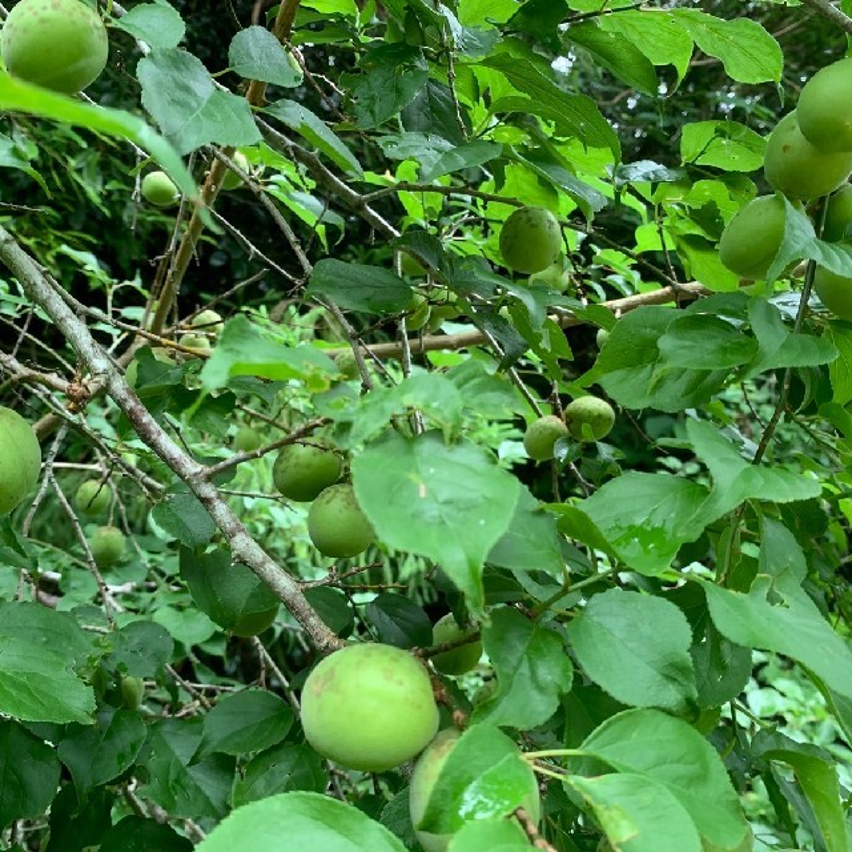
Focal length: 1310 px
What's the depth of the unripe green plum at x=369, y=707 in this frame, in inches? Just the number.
16.3
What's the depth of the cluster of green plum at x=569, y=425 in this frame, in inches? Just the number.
32.1
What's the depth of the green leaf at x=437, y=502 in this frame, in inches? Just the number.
15.0
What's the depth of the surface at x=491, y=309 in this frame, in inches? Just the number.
24.3
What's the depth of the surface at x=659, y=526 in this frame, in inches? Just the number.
17.7
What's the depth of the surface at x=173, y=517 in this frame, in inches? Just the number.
23.1
